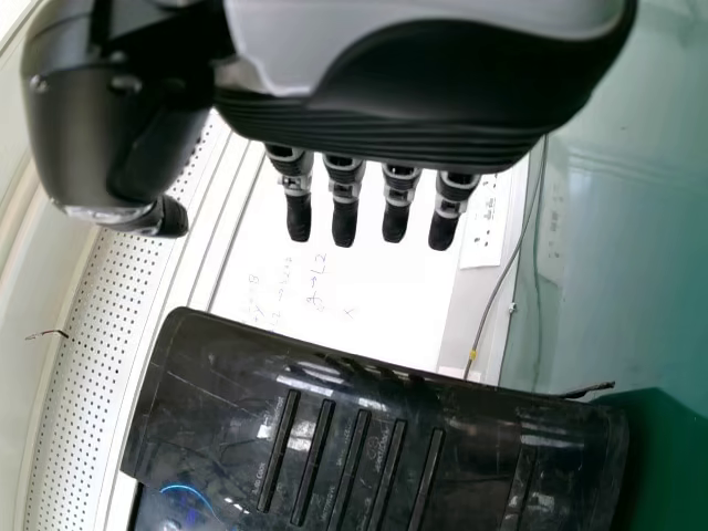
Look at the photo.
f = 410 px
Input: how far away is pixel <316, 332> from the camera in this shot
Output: Looks like 70.0 cm.
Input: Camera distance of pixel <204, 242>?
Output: Depth: 75.9 cm.
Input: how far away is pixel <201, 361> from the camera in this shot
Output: Depth: 18.7 cm.
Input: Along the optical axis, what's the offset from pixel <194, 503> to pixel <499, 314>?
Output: Estimated 44.7 cm.
